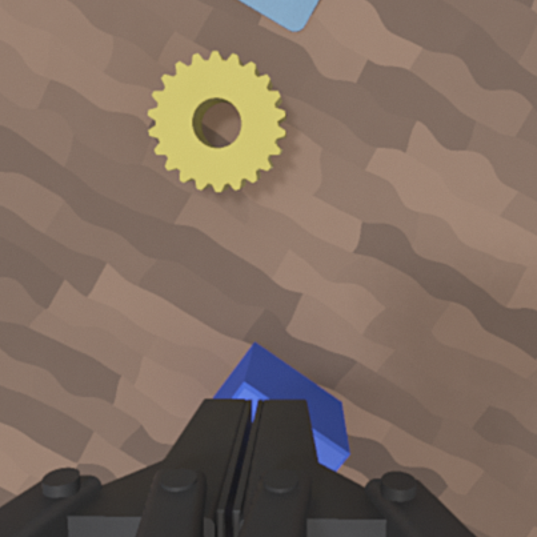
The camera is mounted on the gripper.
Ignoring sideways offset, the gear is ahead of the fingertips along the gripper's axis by 2 inches.
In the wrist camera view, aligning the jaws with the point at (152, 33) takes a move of 1 inch left and 3 inches up.
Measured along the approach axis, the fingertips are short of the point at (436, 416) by 3 inches.
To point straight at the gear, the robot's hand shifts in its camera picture up.
